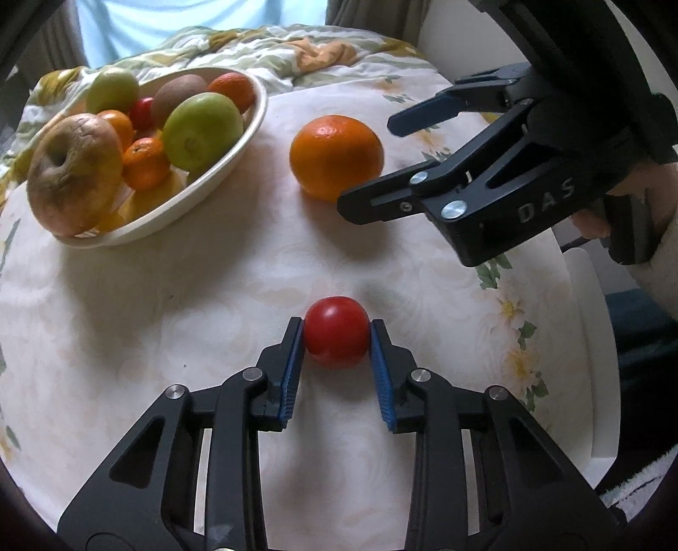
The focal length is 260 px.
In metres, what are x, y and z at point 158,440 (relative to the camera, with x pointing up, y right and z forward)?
(-0.053, -0.052, 0.048)

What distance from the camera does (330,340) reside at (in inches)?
4.08

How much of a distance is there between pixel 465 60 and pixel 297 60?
0.637 meters

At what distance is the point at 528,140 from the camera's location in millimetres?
62

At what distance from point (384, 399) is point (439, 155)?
0.195 m

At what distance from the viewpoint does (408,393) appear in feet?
0.243

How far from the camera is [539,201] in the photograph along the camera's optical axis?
0.061m

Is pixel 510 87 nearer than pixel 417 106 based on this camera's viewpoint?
Yes

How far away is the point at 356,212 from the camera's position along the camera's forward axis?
120 mm

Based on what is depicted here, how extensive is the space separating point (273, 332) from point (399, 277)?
0.076 meters

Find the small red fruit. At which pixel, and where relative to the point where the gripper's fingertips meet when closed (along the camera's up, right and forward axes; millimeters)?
[336,337], offset (3, 0, -27)

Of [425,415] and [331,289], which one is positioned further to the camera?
[331,289]

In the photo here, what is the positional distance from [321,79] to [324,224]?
618 mm

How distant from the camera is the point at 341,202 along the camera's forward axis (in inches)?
4.74

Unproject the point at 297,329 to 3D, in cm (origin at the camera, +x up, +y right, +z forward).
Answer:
(-3.0, -1.7, 10.8)

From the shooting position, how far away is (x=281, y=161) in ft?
0.569

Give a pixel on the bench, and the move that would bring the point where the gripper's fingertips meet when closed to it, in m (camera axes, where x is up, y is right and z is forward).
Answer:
[212, 305], offset (0.010, -0.067, -0.004)

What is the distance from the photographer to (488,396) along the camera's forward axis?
0.207 ft
